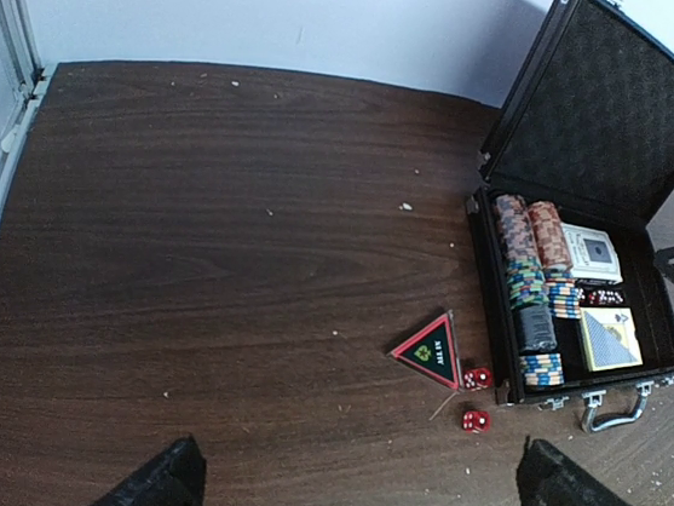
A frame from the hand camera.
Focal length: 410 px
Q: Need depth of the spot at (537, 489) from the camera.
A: It's 7.7 centimetres away.
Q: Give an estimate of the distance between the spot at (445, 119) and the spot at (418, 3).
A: About 14.2 centimetres apart.
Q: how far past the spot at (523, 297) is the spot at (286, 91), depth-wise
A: That's about 8.1 centimetres.
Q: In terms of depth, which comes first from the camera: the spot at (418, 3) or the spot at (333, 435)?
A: I'd say the spot at (333, 435).
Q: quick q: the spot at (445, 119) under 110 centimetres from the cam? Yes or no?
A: yes
